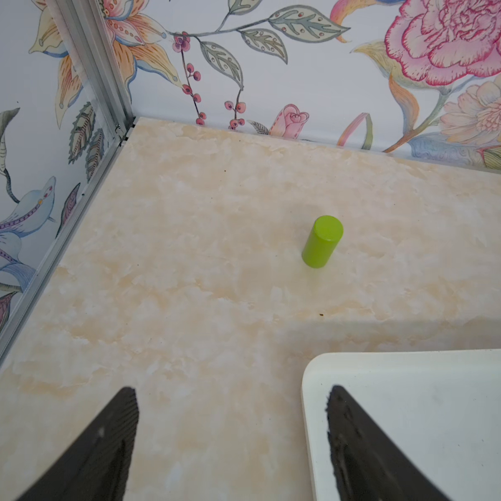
[request] Quick check: fingertips to the small green cylinder, along the approach axis, how far?
[reply] around 193 millimeters
[request] Specify the displacement of the fingertips to the white tray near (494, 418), resolved along the gripper's left-right, up-down and forward-back axes.
[reply] right 232 millimeters, down 154 millimeters and forward 95 millimeters
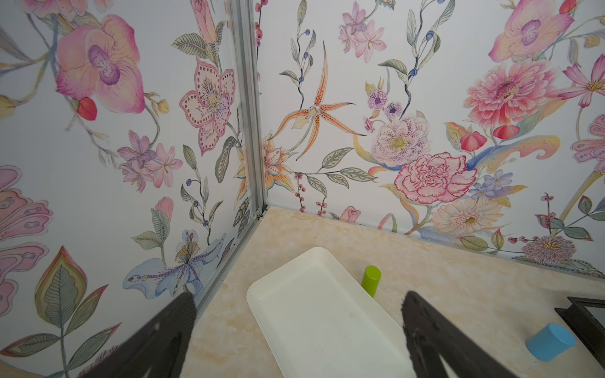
[request] Quick check: fingertips to the white tray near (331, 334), along the approach axis, how far?
[reply] around 155 millimeters
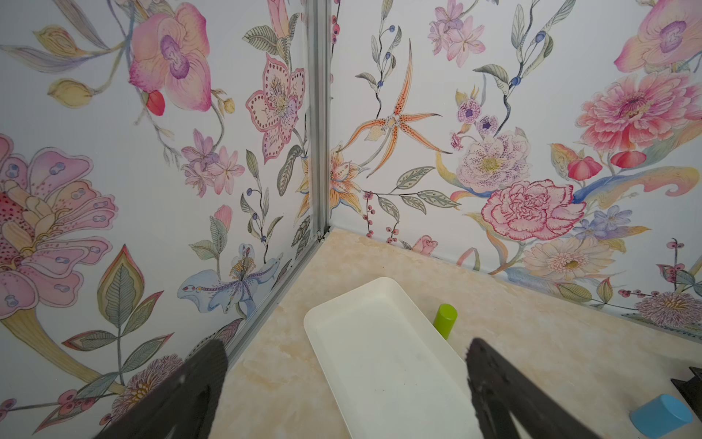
[request] Quick check: fingertips to the white tray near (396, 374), along the approach axis, how far?
[reply] around 171 millimeters
